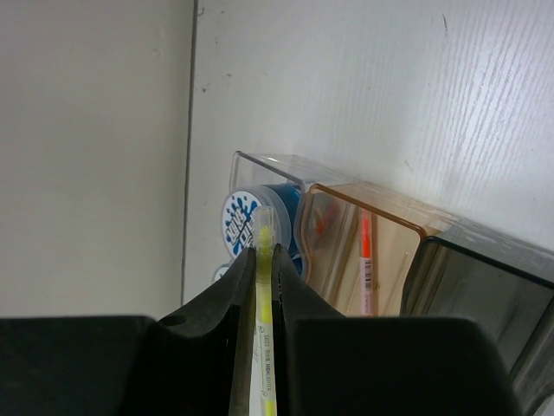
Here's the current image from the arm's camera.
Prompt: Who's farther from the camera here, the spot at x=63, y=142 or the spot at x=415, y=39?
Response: the spot at x=63, y=142

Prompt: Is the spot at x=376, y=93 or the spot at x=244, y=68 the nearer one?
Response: That's the spot at x=376, y=93.

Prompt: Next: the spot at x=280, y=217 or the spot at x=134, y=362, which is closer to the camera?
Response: The spot at x=134, y=362 is nearer the lens.

